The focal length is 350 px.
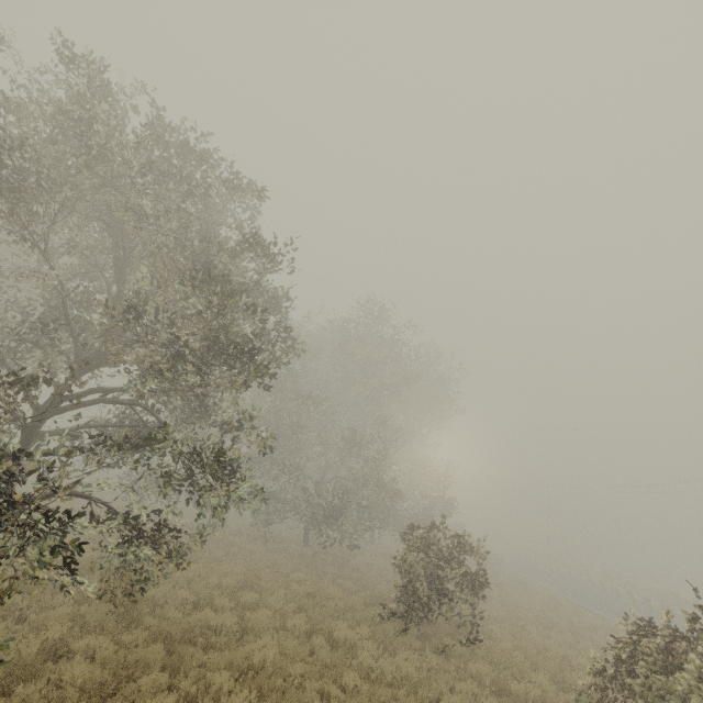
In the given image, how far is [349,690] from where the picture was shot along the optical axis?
713cm

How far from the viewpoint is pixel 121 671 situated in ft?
20.1

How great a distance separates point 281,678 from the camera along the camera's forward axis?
7.13 metres

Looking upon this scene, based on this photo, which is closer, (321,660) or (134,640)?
(134,640)

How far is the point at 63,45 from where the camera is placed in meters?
7.09

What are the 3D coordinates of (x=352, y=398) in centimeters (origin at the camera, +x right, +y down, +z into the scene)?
(5, 385, 2895)

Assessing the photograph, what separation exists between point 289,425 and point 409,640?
12.2 metres

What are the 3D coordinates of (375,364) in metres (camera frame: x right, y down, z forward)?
(1.58, 0.85, 23.58)

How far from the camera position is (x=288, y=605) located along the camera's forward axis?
11258 mm

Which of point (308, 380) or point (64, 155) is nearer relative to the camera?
point (64, 155)

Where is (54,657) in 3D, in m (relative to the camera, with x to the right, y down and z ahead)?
(-5.54, 5.70, 6.55)

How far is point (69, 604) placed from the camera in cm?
795

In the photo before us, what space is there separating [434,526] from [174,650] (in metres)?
9.00

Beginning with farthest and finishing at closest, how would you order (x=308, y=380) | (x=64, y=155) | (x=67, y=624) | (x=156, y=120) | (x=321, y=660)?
(x=308, y=380), (x=156, y=120), (x=321, y=660), (x=64, y=155), (x=67, y=624)

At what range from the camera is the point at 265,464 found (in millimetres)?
22359

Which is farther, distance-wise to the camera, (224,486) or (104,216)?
(104,216)

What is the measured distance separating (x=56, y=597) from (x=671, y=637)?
13.6 m

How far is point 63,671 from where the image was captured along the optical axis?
6.07 meters

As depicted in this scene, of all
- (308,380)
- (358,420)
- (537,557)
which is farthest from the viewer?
(537,557)

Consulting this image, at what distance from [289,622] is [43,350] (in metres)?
9.47
